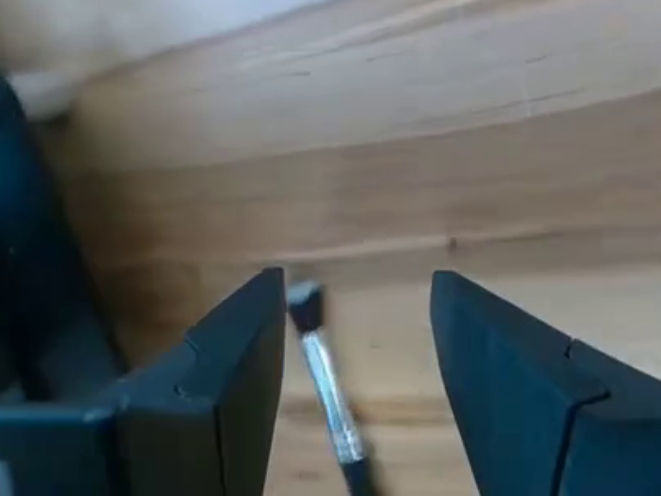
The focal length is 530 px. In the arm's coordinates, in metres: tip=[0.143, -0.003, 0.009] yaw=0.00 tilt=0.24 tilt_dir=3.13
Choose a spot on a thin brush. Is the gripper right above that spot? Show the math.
Thin brush: pixel (326, 396)
Where the gripper would land: (378, 263)
Offset right in the image ≈ -0.013 m
Offset up in the image ≈ -0.040 m
Image right, in the arm's axes = (cos(yaw), sin(yaw)) = (cos(0.00), sin(0.00)) = (1.000, 0.000)
Image up, in the arm's axes = (-sin(yaw), cos(yaw)) = (0.000, 1.000)
Move = offset right × image right + offset up × image up = -0.013 × (1.000, 0.000) + (-0.040) × (0.000, 1.000) = (-0.013, -0.040) m
Goal = tip + move = (0.143, -0.003) + (-0.013, -0.040) = (0.130, -0.043) m
Distance to move = √((-0.013)² + (-0.040)²) = 0.042 m
Lined up (within 0.02 m)? 0.042 ≥ 0.02, so no
